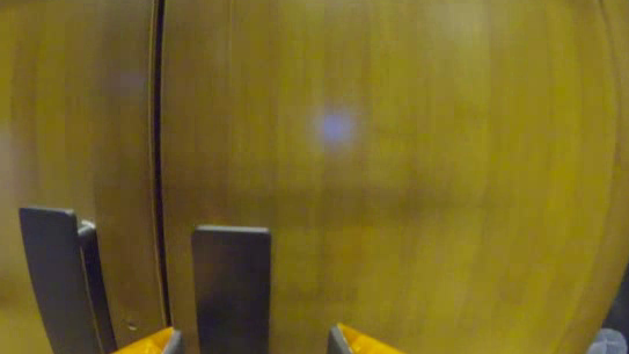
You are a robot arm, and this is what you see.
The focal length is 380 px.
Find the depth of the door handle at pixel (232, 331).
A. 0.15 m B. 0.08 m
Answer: A. 0.15 m
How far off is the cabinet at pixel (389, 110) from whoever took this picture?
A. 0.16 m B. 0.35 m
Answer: A. 0.16 m
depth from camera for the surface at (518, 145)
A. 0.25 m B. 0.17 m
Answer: B. 0.17 m
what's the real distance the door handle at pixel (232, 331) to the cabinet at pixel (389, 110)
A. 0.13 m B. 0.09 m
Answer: A. 0.13 m
